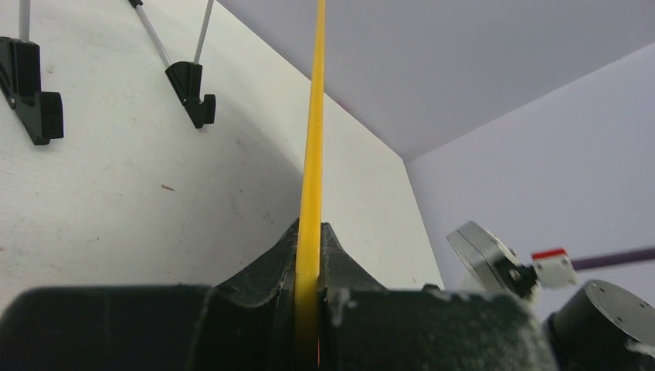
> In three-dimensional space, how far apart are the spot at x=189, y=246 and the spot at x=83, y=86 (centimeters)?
~16.0 centimeters
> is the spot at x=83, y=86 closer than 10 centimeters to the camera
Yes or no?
no
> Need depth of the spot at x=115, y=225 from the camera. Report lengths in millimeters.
~250 millimeters
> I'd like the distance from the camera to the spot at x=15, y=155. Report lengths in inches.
~8.6 inches
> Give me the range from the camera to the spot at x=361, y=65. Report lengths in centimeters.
~67.1 centimeters
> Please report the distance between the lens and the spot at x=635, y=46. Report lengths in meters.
~0.746 meters
